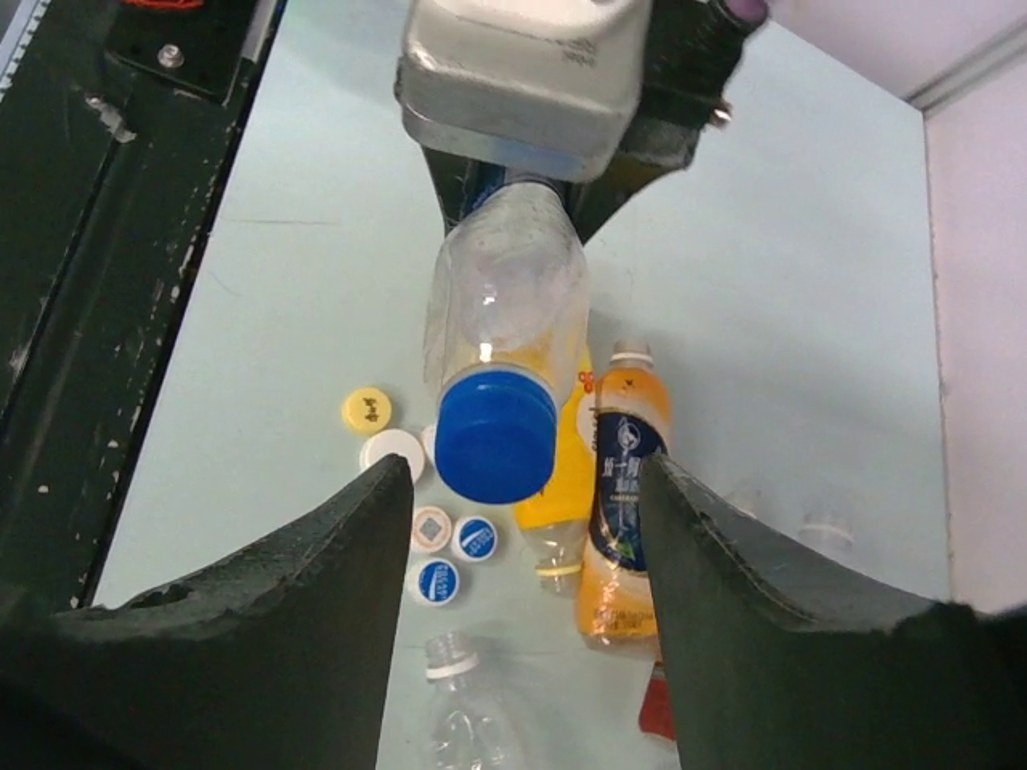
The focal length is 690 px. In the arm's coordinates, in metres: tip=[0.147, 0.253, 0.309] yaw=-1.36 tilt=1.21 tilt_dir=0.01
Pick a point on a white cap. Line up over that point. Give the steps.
White cap: pixel (475, 530)
Spot straight below the gripper: (484, 481)
Error right in the picture ≈ 0.107 m
Error up in the picture ≈ 0.009 m, after correcting for the viewing angle (in raw pixels, the point is below the landing spot)
Picture right, in the arm's axes = (cos(yaw), sin(yaw)) = (cos(-1.36), sin(-1.36)) = (0.209, -0.978)
Picture up, in the arm's axes = (-sin(yaw), cos(yaw)) = (0.978, 0.209)
Move = error right * picture right + error up * picture up = 0.107 * (0.209, -0.978) + 0.009 * (0.978, 0.209) = (0.031, -0.103) m
Target = tip + move = (0.147, 0.253) + (0.031, -0.103) = (0.178, 0.150) m
Length of the move = sqrt(0.031^2 + (-0.103)^2) = 0.108 m
Lined up already (within 0.02 m)? 0.108 >= 0.02, so no
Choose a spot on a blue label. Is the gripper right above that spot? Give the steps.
Blue label: pixel (626, 437)
Spot straight below the gripper: (484, 481)
Error right in the picture ≈ 0.198 m
Error up in the picture ≈ 0.070 m
Picture right, in the arm's axes = (cos(yaw), sin(yaw)) = (cos(-1.36), sin(-1.36)) = (0.209, -0.978)
Picture up, in the arm's axes = (-sin(yaw), cos(yaw)) = (0.978, 0.209)
Move = error right * picture right + error up * picture up = 0.198 * (0.209, -0.978) + 0.070 * (0.978, 0.209) = (0.110, -0.179) m
Target = tip + move = (0.147, 0.253) + (0.110, -0.179) = (0.257, 0.074) m
Length of the move = sqrt(0.110^2 + (-0.179)^2) = 0.210 m
Lined up (within 0.02 m)? 0.210 >= 0.02, so no
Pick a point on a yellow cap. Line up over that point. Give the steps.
Yellow cap: pixel (366, 409)
Spot straight below the gripper: (484, 481)
Error right in the picture ≈ 0.034 m, after correcting for the viewing angle (in raw pixels, the point is left of the landing spot)
Error up in the picture ≈ 0.083 m
Picture right, in the arm's axes = (cos(yaw), sin(yaw)) = (cos(-1.36), sin(-1.36)) = (0.209, -0.978)
Picture up, in the arm's axes = (-sin(yaw), cos(yaw)) = (0.978, 0.209)
Move = error right * picture right + error up * picture up = 0.034 * (0.209, -0.978) + 0.083 * (0.978, 0.209) = (0.088, -0.016) m
Target = tip + move = (0.147, 0.253) + (0.088, -0.016) = (0.235, 0.237) m
Length of the move = sqrt(0.088^2 + (-0.016)^2) = 0.089 m
Lined up already (within 0.02 m)? 0.089 >= 0.02, so no
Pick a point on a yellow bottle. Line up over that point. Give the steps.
Yellow bottle: pixel (556, 512)
Spot straight below the gripper: (484, 481)
Error right in the picture ≈ 0.152 m
Error up in the picture ≈ 0.020 m, after correcting for the viewing angle (in raw pixels, the point is below the landing spot)
Picture right, in the arm's axes = (cos(yaw), sin(yaw)) = (cos(-1.36), sin(-1.36)) = (0.209, -0.978)
Picture up, in the arm's axes = (-sin(yaw), cos(yaw)) = (0.978, 0.209)
Move = error right * picture right + error up * picture up = 0.152 * (0.209, -0.978) + 0.020 * (0.978, 0.209) = (0.051, -0.144) m
Target = tip + move = (0.147, 0.253) + (0.051, -0.144) = (0.198, 0.109) m
Length of the move = sqrt(0.051^2 + (-0.144)^2) = 0.153 m
Lined up already (within 0.02 m)? 0.153 >= 0.02, so no
